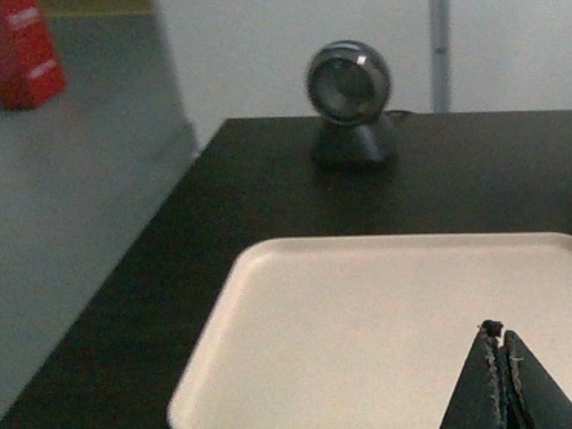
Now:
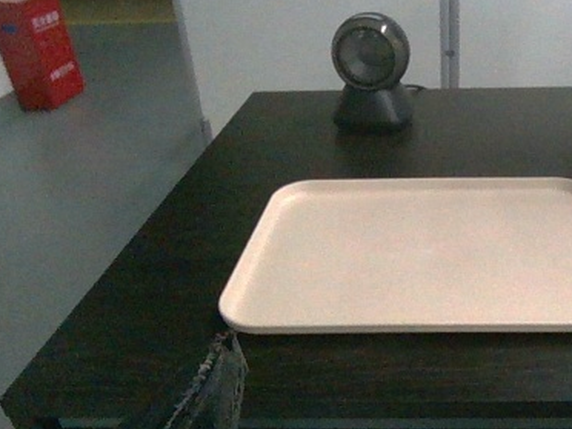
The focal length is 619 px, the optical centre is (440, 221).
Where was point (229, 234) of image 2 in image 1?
[190, 308]
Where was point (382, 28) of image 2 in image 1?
[360, 59]
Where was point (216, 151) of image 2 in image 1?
[182, 196]
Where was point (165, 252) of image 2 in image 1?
[116, 333]
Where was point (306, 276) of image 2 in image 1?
[273, 365]
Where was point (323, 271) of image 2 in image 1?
[292, 358]
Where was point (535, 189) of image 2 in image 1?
[530, 246]
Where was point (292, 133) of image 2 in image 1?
[266, 172]
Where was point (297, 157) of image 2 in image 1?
[269, 204]
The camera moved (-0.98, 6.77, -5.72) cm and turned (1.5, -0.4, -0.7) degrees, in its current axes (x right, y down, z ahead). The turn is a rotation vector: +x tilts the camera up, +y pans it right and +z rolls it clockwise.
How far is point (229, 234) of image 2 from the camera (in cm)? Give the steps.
Match in image 1: (190, 308)
Lens distortion: small
With the camera's turn undone = (190, 308) rotated by (-1.5, 0.4, 0.7) degrees = (193, 321)
Shift in y = 321 - 234 = 87 px
Pixels from centre = 321 - 221 = 100 px
Depth = (focal length * move down - pixels from centre * move ahead) / shift = (619 * 6.77 - 100 * (-5.72)) / 87 = (4190.63 - (-572)) / 87 = 4762.63 / 87 = 54.7 cm
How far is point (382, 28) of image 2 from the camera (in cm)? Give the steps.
Match in image 1: (360, 59)
Lens distortion: small
With the camera's turn undone = (360, 59) rotated by (-1.5, 0.4, 0.7) degrees = (367, 75)
Shift in y = 75 - 28 = 47 px
Pixels from centre = 75 - 221 = -146 px
Depth = (focal length * move down - pixels from centre * move ahead) / shift = (619 * 6.77 - (-146) * (-5.72)) / 47 = (4190.63 - 835.12) / 47 = 3355.51 / 47 = 71.4 cm
